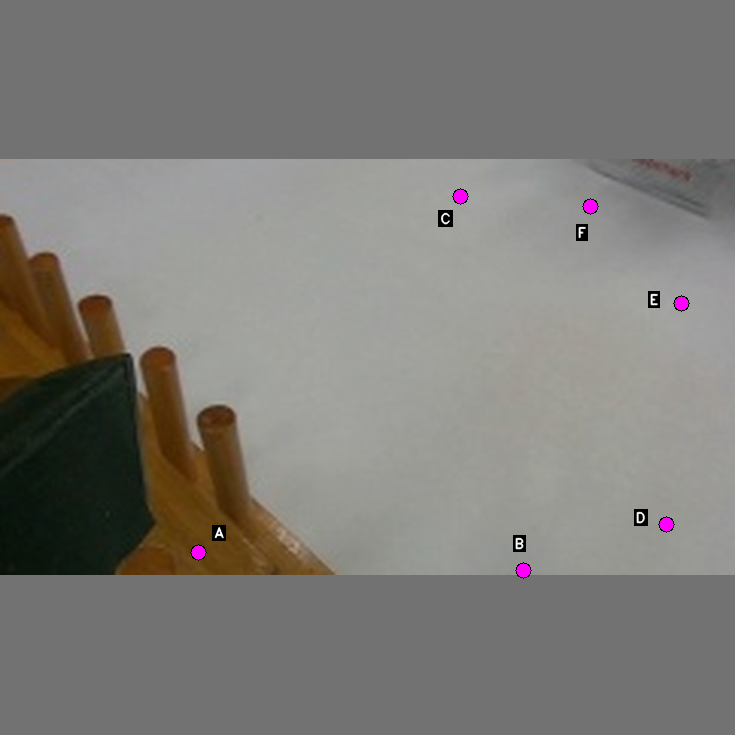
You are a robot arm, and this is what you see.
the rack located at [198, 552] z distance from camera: 137 millimetres
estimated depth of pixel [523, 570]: 227 millimetres
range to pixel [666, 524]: 240 millimetres
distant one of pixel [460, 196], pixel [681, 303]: pixel [460, 196]
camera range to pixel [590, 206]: 382 millimetres
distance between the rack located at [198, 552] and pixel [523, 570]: 130 millimetres
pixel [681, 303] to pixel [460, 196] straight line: 137 millimetres
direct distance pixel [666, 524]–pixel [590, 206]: 210 millimetres
